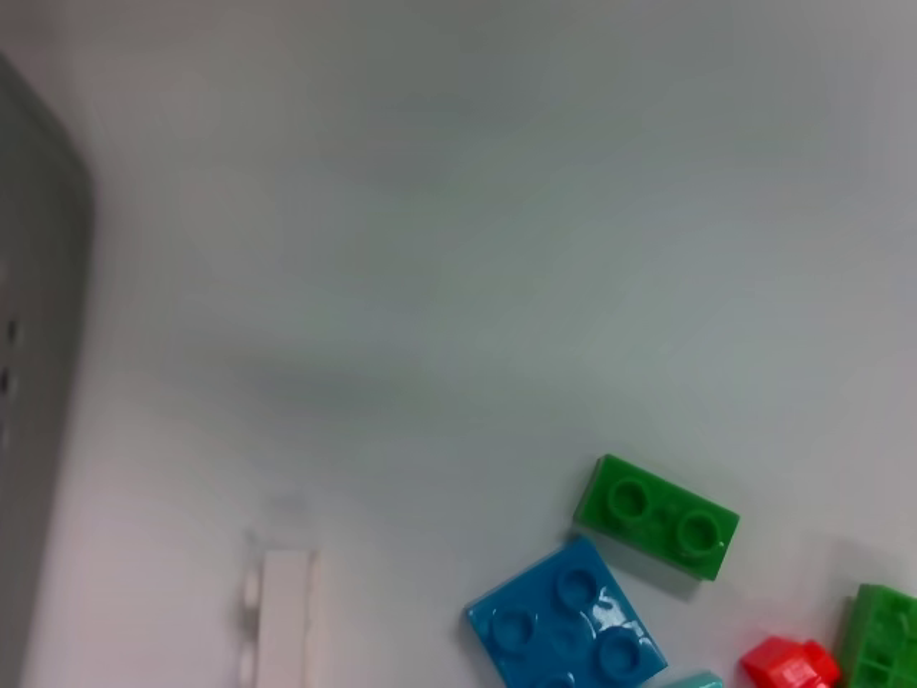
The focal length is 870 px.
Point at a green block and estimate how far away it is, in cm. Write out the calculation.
Pixel: (628, 505)
Endpoints: (589, 486), (725, 549)
Size in pixels = sqrt((725 - 589)**2 + (549 - 486)**2) = 150 px
True size ~ 3.1 cm
Distance = focal length * true size / size in pixels = 870 * 3.1 / 150 = 18.0 cm
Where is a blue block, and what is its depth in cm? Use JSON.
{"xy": [559, 627], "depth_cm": 18.2}
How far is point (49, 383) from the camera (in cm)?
18.4
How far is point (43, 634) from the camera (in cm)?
19.1
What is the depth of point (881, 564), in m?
0.193
